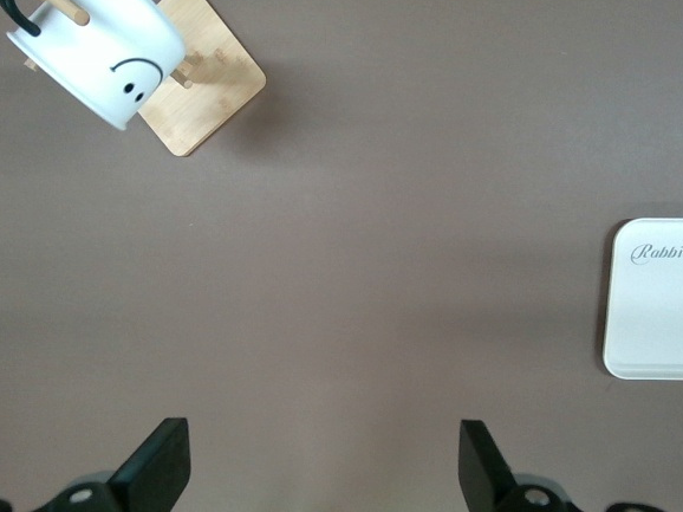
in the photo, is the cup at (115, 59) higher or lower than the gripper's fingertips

Higher

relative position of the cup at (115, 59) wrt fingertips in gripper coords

Left 16.1cm / up 19.9cm / forward 17.9cm

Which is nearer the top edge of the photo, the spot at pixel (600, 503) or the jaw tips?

The jaw tips

